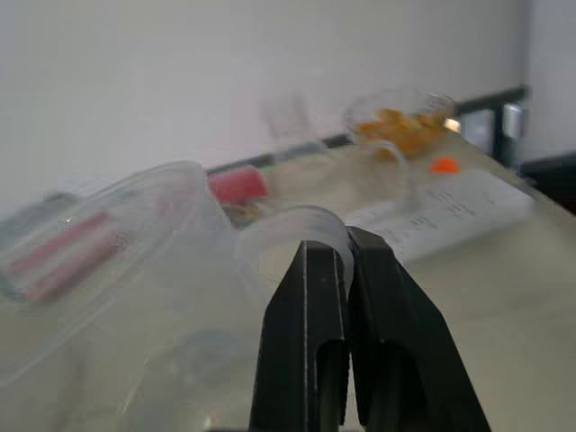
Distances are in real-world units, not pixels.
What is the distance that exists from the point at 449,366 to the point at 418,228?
338 millimetres

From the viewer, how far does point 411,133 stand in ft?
1.731

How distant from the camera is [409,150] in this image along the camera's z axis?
530 mm

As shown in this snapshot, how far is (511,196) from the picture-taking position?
368 millimetres

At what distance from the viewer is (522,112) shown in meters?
0.785

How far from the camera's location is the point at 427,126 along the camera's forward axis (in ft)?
1.731

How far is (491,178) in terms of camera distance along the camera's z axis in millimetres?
399

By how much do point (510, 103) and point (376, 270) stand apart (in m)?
0.893

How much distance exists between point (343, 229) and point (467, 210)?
34.2cm

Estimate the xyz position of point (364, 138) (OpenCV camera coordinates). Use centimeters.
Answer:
(12.6, -11.9, 54.9)

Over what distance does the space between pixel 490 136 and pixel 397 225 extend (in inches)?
23.24

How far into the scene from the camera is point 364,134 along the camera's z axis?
0.553 m

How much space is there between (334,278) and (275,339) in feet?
0.055

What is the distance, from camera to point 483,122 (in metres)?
0.798

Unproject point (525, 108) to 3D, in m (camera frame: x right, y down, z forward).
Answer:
(0.540, -0.237, 0.779)

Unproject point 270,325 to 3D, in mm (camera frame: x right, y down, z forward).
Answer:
(-2, 20, 64)

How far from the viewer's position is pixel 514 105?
0.777 meters
